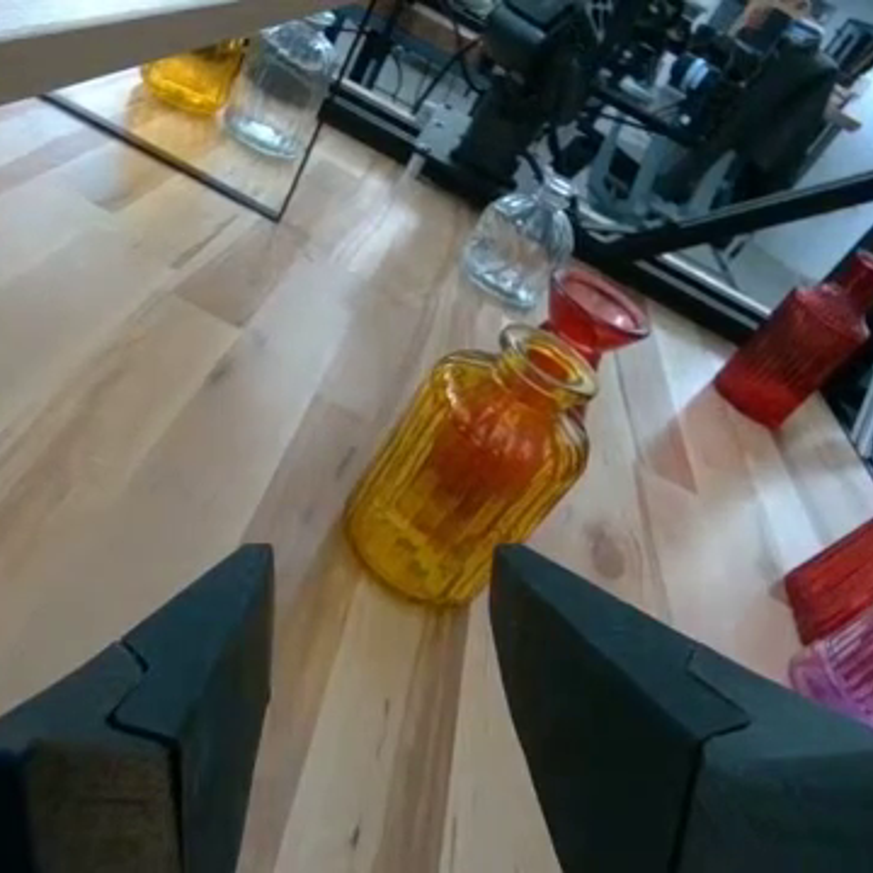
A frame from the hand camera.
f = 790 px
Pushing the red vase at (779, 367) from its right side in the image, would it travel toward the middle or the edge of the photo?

the middle

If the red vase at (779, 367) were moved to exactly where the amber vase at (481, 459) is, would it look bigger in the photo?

yes

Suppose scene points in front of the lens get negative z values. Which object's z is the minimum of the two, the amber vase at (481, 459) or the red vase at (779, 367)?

the red vase

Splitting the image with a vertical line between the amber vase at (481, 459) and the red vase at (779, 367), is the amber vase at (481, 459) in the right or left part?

left

